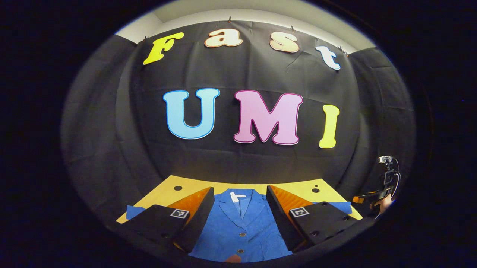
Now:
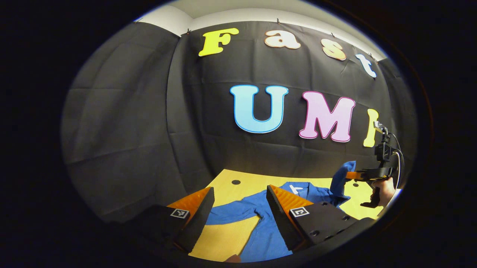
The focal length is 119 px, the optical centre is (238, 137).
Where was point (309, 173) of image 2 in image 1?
[254, 179]
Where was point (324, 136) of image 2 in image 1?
[264, 139]
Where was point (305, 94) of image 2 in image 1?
[237, 94]
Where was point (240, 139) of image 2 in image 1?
[177, 146]
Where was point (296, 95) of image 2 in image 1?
[230, 96]
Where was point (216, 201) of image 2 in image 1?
hidden
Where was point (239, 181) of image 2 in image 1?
[181, 187]
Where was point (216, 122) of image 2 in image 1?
[155, 129]
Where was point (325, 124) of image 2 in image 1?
[263, 125]
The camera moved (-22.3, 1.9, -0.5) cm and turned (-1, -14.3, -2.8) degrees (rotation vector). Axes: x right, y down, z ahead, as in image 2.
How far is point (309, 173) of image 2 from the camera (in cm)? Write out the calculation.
Match in image 1: (254, 179)
Lens distortion: too large to triangulate
Depth: about 68.8 cm
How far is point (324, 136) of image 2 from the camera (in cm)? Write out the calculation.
Match in image 1: (264, 139)
Lens distortion: too large to triangulate
Depth: about 58.0 cm
